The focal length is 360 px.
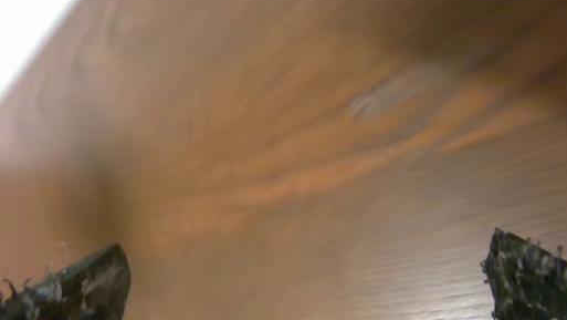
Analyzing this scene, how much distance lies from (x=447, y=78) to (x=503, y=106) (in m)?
0.03

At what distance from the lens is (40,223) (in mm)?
532

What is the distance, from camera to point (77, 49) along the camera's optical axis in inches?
18.49

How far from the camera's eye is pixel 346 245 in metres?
0.23

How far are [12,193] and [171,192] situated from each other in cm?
42.0

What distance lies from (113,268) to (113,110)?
1.199 feet

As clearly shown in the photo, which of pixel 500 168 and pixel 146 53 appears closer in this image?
pixel 500 168

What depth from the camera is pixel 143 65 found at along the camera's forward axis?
378 millimetres

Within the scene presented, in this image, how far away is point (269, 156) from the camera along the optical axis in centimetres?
27.4

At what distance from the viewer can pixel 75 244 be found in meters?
0.46

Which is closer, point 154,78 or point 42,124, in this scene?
point 154,78

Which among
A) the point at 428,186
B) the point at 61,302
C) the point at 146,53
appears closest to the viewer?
the point at 61,302

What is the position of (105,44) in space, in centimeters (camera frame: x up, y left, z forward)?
(13.7, 21.1, 42.7)

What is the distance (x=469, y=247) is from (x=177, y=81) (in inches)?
11.04

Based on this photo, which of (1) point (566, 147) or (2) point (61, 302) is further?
(1) point (566, 147)

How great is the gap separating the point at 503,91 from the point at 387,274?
122 millimetres

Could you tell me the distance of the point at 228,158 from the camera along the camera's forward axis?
301 millimetres

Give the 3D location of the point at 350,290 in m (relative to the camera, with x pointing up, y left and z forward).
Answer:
(-0.084, -0.044, 0.233)

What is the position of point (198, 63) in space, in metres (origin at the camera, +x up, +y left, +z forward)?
(0.087, 0.077, 0.326)

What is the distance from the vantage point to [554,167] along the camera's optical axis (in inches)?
6.56

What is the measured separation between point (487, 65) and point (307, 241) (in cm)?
15.7

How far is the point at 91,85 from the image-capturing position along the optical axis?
44.5cm

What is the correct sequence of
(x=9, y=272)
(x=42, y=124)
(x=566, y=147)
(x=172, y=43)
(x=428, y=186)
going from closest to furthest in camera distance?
(x=566, y=147), (x=428, y=186), (x=172, y=43), (x=42, y=124), (x=9, y=272)
